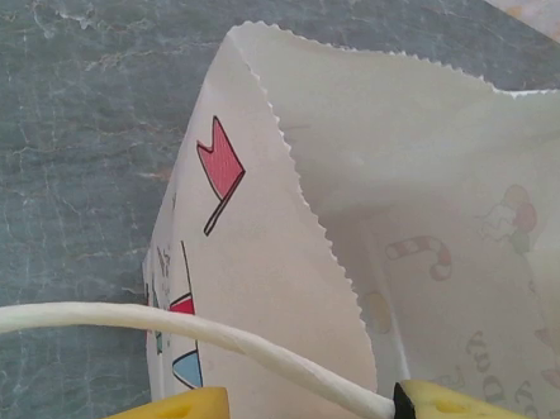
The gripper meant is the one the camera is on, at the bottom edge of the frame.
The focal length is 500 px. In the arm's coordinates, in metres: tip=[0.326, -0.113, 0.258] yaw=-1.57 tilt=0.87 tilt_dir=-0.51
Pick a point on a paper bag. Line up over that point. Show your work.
Paper bag: pixel (516, 242)
Spot straight below the gripper: (309, 408)
Offset right in the picture ≈ 0.118 m
Offset up in the picture ≈ 0.055 m
Picture right, in the arm's axes = (cos(yaw), sin(yaw)) = (cos(-1.57), sin(-1.57)) = (0.001, -1.000)
Picture up, in the arm's axes = (-sin(yaw), cos(yaw)) = (1.000, 0.001)
Move = offset right · picture right + offset up · picture up = 0.118 · (0.001, -1.000) + 0.055 · (1.000, 0.001) = (0.055, -0.118) m
Target = tip + move = (0.326, -0.113) + (0.055, -0.118) = (0.381, -0.231) m
Distance to move = √(0.055² + (-0.118)²) = 0.130 m
Lined up before moving (within 0.02 m)? 0.130 ≥ 0.02, so no
